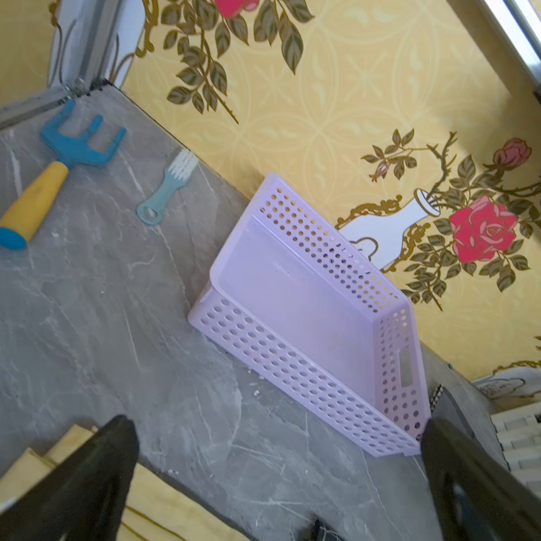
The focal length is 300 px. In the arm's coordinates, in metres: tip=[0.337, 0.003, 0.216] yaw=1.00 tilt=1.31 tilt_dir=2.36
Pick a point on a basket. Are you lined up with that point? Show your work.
Basket: at (297, 305)
Spot straight below the gripper: (97, 513)
Error right in the image ≈ 0.199 m
Error up in the image ≈ 0.254 m
Image right, in the arm's axes = (cos(yaw), sin(yaw)) = (cos(1.00), sin(1.00)) = (0.540, 0.841)
Image up, in the arm's axes = (-sin(yaw), cos(yaw)) = (-0.841, 0.540)
Move = error right * image right + error up * image up = 0.199 * (0.540, 0.841) + 0.254 * (-0.841, 0.540) = (-0.106, 0.305) m
New position = tip + move = (0.337, 0.003) + (-0.106, 0.305) = (0.231, 0.308) m
Length of the move = sqrt((-0.106)^2 + 0.305^2) = 0.323 m
Lined up (within 0.02 m)? 0.323 >= 0.02, so no
